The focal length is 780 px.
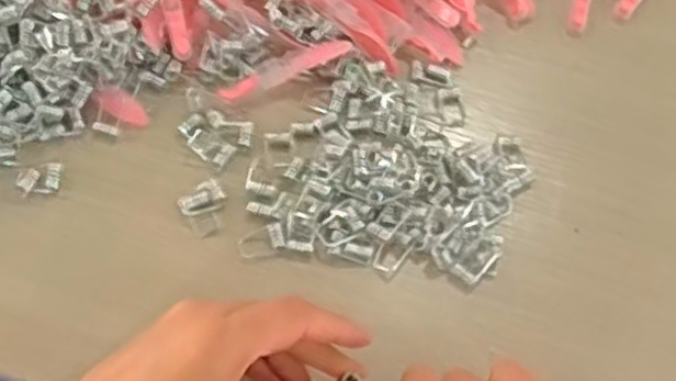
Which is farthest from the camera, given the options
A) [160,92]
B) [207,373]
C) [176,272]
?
[160,92]

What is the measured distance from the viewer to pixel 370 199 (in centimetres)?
40.2

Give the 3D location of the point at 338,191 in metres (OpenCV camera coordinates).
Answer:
(0.000, 0.001, 0.401)

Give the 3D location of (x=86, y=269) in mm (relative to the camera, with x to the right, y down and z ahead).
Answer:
(-124, 39, 384)

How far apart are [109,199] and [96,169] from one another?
2.0 centimetres

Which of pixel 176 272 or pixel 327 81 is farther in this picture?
pixel 327 81

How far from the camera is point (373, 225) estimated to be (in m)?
0.397

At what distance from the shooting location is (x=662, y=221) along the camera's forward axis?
0.422 meters

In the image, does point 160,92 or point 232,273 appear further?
point 160,92

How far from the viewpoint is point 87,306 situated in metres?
0.376

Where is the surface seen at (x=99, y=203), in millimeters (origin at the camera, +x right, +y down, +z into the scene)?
(-123, 7, 403)

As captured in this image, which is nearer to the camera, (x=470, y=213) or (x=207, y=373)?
(x=207, y=373)

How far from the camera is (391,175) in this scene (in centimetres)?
40.9

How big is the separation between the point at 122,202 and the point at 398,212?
0.143 m

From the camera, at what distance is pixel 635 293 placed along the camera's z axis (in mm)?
401

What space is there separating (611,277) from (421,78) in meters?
0.148

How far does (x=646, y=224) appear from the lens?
16.55 inches

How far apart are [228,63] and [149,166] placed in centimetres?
7.3

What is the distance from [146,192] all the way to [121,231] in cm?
2.4

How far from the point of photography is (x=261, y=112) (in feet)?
1.423

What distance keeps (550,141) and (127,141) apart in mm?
232

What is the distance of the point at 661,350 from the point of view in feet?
1.272

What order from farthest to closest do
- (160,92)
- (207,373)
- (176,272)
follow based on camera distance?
(160,92), (176,272), (207,373)
